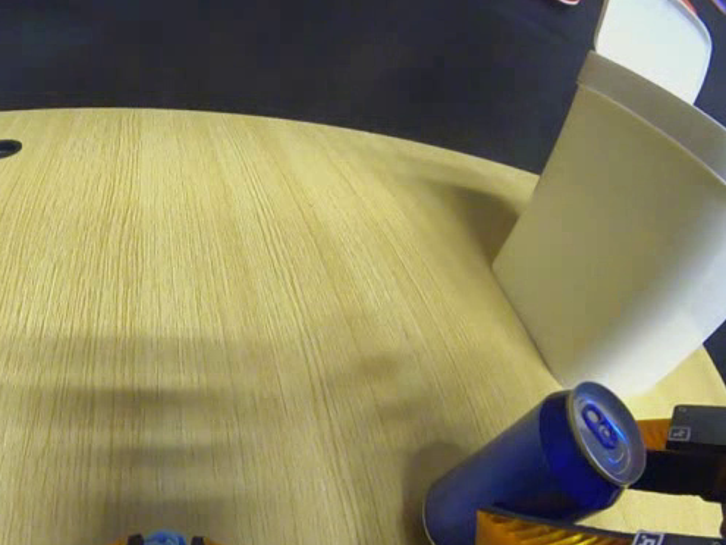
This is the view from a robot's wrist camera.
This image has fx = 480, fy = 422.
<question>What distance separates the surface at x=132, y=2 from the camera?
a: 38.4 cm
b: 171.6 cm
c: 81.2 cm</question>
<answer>a</answer>
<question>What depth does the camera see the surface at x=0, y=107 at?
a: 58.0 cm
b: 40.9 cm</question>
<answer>b</answer>
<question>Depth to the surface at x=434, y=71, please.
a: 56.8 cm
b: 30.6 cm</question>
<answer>a</answer>
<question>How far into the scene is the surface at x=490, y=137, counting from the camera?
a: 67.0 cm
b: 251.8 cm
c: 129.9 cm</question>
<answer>a</answer>
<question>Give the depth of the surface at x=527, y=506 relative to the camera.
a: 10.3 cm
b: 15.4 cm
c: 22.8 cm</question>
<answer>b</answer>
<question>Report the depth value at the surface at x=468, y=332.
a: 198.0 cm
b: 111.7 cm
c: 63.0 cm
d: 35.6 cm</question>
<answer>d</answer>
